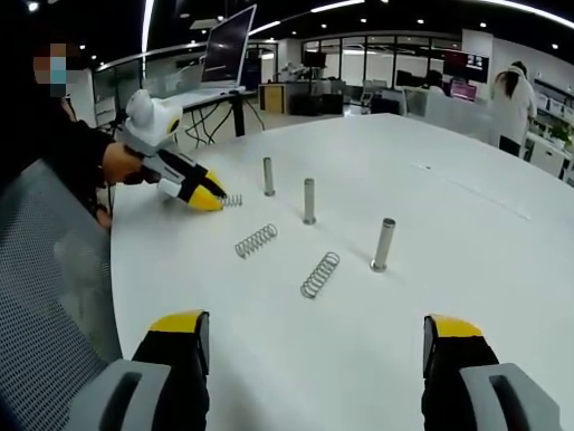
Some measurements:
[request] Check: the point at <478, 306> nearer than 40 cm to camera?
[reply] yes
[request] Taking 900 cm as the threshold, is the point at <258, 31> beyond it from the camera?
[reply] no
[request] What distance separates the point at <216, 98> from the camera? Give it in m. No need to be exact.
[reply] approx. 0.52 m
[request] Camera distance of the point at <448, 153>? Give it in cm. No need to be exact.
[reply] approx. 54 cm
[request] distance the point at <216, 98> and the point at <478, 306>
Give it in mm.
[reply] approx. 634 mm
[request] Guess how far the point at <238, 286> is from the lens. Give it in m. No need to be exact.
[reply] approx. 0.22 m
